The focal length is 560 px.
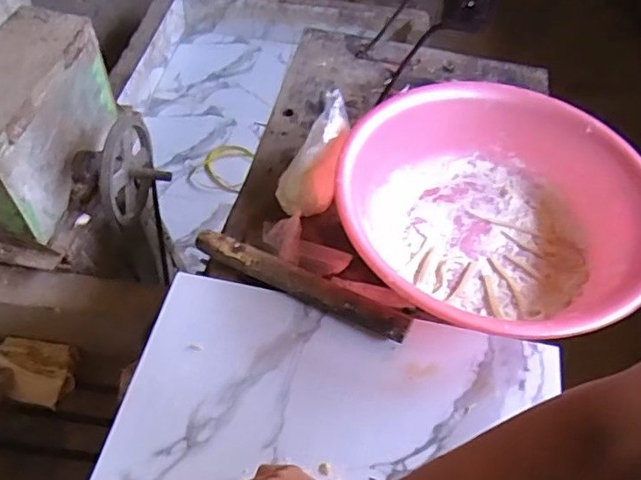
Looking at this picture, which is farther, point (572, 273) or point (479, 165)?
point (479, 165)

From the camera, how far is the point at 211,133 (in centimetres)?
216.5

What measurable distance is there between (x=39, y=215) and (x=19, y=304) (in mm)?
156

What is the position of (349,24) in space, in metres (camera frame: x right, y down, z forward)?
(0.124, -0.921, 2.398)

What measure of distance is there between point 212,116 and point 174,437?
1765 mm

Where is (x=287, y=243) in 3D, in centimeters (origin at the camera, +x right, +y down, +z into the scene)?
(-4.7, 0.5, 78.4)

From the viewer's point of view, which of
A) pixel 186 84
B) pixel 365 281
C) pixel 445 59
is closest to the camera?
pixel 365 281

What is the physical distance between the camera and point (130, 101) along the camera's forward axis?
209.0 cm

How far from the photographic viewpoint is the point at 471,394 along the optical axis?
2.177 ft

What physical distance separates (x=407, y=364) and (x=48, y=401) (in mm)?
691

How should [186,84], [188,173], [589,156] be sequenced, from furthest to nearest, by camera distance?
[186,84]
[188,173]
[589,156]

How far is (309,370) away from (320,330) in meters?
0.054

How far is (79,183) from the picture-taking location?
3.365 ft

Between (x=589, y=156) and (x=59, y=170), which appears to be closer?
(x=589, y=156)

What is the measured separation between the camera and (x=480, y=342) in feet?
2.282

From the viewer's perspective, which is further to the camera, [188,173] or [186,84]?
[186,84]

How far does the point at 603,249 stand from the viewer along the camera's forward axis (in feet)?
2.492

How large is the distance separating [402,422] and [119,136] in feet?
2.349

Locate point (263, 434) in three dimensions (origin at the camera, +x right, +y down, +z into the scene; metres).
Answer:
(-0.064, 0.218, 0.625)

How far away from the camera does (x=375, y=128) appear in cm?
80.9

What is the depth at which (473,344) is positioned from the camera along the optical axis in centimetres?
69.5

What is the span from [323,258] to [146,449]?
326 mm

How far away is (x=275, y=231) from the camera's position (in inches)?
30.46
